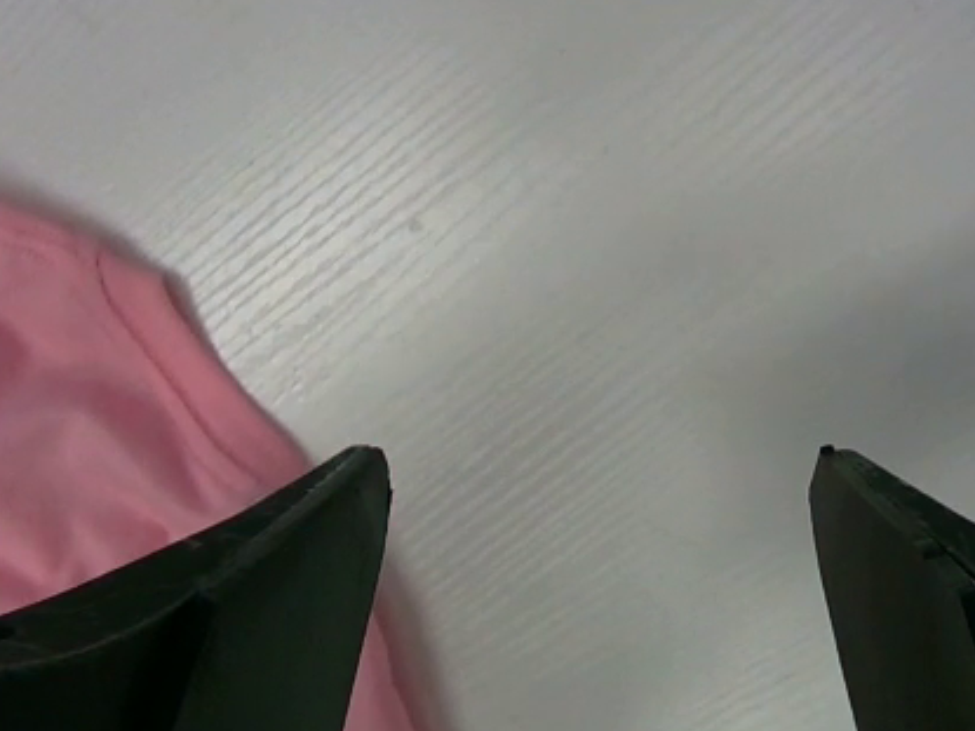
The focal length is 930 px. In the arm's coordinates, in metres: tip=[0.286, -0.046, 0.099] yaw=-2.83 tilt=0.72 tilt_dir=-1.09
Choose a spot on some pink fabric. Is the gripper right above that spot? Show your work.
Pink fabric: at (48, 424)
Spot straight below the gripper: (658, 362)
Offset right in the picture ≈ -0.183 m
Offset up in the picture ≈ -0.021 m
Picture right, in the arm's axes = (cos(yaw), sin(yaw)) = (cos(-2.83), sin(-2.83)) = (-0.952, -0.307)
Picture up, in the arm's axes = (-sin(yaw), cos(yaw)) = (0.307, -0.952)
Move = offset right × picture right + offset up × picture up = -0.183 × (-0.952, -0.307) + (-0.021) × (0.307, -0.952) = (0.168, 0.076) m
Goal = tip + move = (0.286, -0.046) + (0.168, 0.076) = (0.454, 0.030) m
Length of the move = √(0.168² + 0.076²) = 0.184 m
Lined up (within 0.02 m)? 0.184 ≥ 0.02, so no
